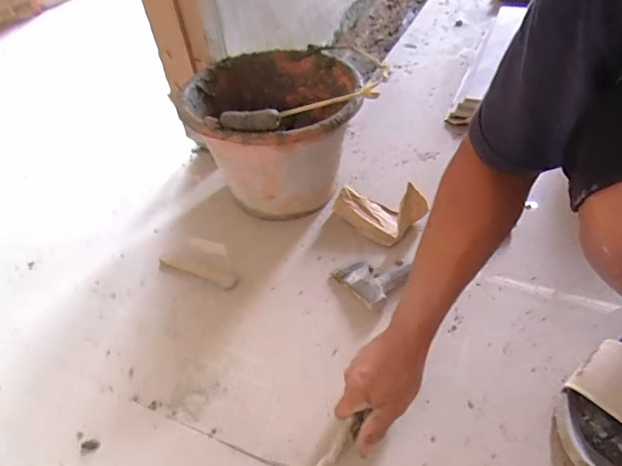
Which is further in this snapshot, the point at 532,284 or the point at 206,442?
the point at 532,284

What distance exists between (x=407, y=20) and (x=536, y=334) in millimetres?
1139

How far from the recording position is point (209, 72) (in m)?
0.710

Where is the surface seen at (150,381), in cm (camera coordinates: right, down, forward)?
(-19.8, 18.4, 52.7)

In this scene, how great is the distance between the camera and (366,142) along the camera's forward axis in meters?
0.863

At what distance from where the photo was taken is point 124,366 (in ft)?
1.786

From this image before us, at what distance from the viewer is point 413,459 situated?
43.7 cm

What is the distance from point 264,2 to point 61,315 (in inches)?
26.94

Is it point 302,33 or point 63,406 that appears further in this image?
point 302,33

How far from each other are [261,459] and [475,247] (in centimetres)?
31.4

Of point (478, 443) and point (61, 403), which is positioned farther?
point (61, 403)

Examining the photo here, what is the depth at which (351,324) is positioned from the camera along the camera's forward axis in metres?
0.559

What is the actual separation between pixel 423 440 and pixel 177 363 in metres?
0.308

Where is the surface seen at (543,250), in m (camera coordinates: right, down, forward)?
(0.349, 0.026, 0.629)

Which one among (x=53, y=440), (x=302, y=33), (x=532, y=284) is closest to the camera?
(x=53, y=440)

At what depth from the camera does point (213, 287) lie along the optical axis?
2.028ft

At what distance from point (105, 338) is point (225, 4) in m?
0.588

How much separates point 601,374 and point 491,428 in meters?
0.128

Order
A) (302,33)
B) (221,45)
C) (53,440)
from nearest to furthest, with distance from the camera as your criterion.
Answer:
(53,440), (221,45), (302,33)

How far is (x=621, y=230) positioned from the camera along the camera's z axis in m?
0.229

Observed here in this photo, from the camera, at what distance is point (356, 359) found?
45.3 centimetres

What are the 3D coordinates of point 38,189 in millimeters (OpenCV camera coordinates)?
(-529, -86, 828)

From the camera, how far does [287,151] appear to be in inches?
22.48
